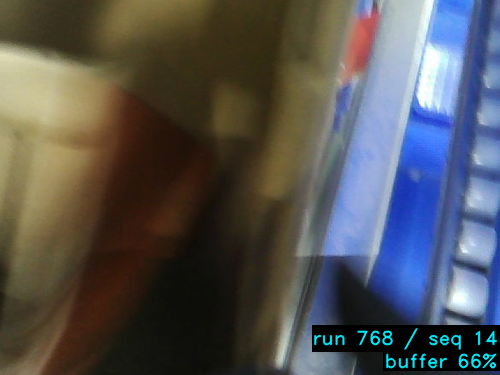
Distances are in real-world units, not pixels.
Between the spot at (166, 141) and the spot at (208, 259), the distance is 72 mm.
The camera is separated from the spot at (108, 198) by 147 mm.
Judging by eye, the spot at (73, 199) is 139 mm from the camera.
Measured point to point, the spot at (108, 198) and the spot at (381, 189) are 182 mm apart.
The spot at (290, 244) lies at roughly 115 mm from the camera.
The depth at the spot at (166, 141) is 161 mm.
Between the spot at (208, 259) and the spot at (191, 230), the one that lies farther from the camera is the spot at (191, 230).
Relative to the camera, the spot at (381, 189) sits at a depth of 271 mm.
